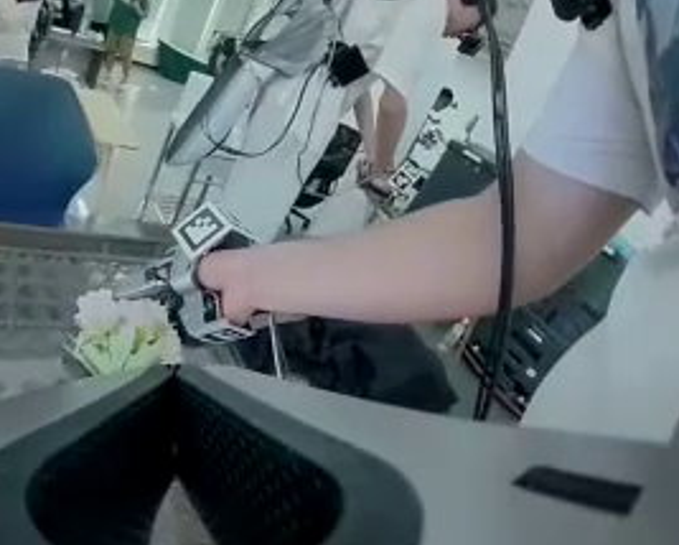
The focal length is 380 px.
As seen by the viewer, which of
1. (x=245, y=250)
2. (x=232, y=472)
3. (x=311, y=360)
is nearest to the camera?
(x=232, y=472)

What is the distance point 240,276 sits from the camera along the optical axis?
1.396 ft

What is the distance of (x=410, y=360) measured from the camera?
0.901m

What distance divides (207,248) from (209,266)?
0.023 m

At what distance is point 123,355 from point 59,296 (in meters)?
0.175

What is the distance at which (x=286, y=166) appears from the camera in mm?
1073

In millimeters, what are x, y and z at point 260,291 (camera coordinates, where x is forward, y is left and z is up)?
(424, 83, -22)

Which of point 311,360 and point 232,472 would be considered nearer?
point 232,472

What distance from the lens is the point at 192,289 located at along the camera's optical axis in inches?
16.98

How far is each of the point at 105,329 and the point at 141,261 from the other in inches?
9.62

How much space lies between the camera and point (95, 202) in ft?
5.219

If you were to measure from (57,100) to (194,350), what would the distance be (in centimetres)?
70.9

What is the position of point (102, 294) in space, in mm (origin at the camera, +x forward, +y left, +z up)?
(435, 294, -41)

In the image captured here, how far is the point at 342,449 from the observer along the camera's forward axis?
0.271ft

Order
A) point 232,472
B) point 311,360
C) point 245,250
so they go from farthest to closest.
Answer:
1. point 311,360
2. point 245,250
3. point 232,472

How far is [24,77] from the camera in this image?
616 millimetres

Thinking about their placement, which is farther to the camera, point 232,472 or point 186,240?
point 186,240

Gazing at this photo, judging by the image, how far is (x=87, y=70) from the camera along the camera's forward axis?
3.125m

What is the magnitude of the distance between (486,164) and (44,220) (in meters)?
2.502

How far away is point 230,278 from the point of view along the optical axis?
42.5 centimetres

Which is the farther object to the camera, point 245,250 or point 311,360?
point 311,360

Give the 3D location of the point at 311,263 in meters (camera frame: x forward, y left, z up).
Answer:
(0.426, 0.029, 0.009)

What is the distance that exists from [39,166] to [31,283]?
1.527 ft
